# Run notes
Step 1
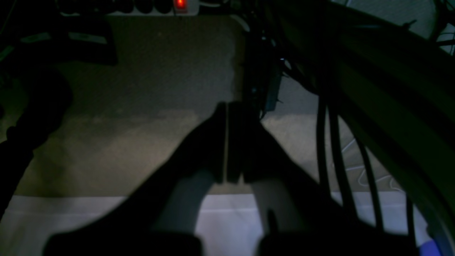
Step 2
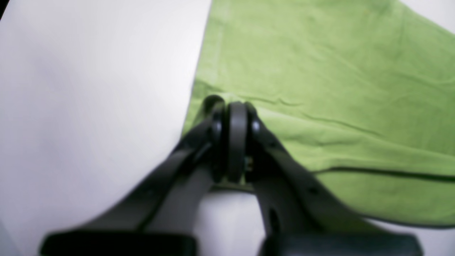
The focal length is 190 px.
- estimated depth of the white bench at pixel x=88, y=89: 172 mm.
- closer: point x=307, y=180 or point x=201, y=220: Point x=307, y=180.
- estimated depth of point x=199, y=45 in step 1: 490 mm.
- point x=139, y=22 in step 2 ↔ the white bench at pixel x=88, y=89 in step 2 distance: 79 mm.
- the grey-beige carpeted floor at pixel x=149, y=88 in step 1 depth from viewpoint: 553 mm.
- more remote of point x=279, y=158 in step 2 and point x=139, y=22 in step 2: Point x=139, y=22 in step 2.
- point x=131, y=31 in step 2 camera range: 182 mm.
